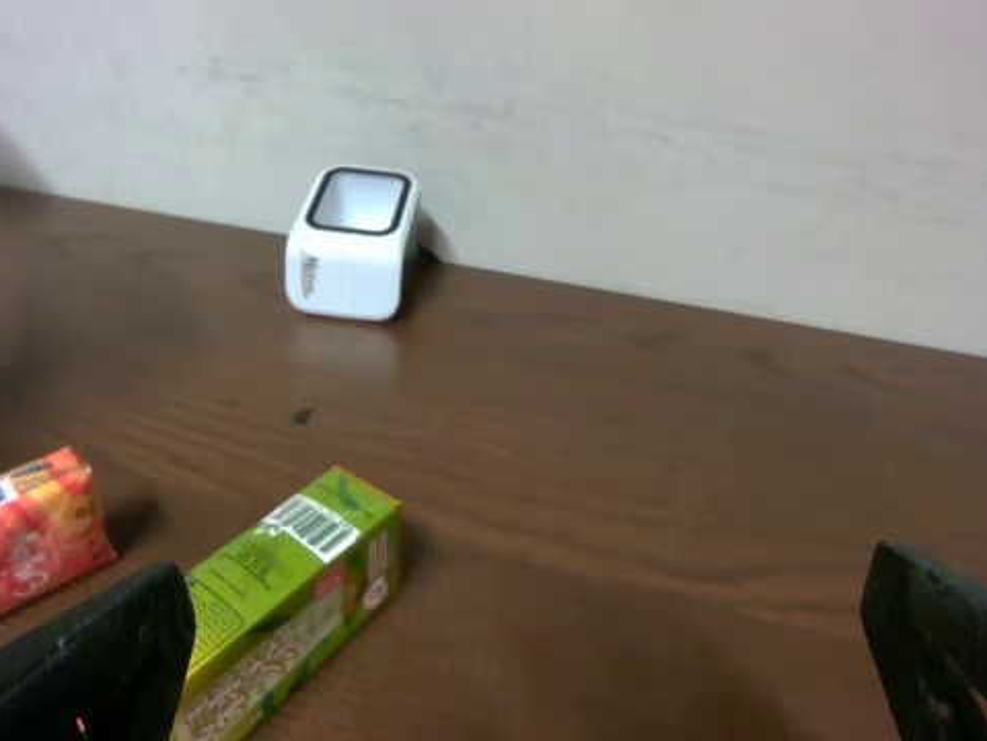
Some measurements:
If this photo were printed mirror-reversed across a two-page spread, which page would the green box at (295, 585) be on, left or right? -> right
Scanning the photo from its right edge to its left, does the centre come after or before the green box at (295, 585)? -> before
